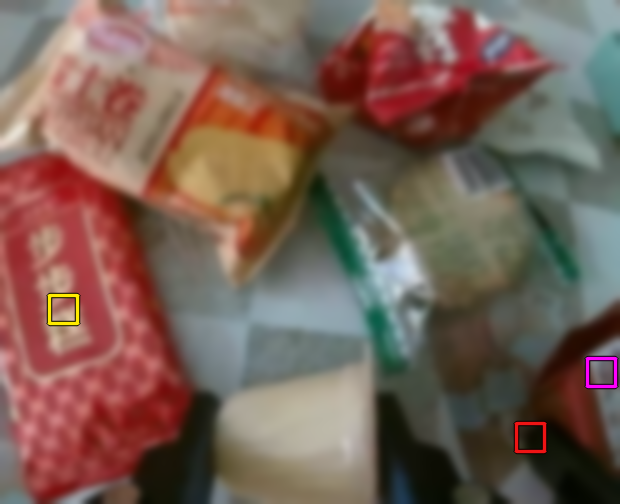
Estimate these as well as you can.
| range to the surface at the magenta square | 5 inches. |
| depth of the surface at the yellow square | 5 inches. |
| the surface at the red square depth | 5 inches. |
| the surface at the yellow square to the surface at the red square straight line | 6 inches. |
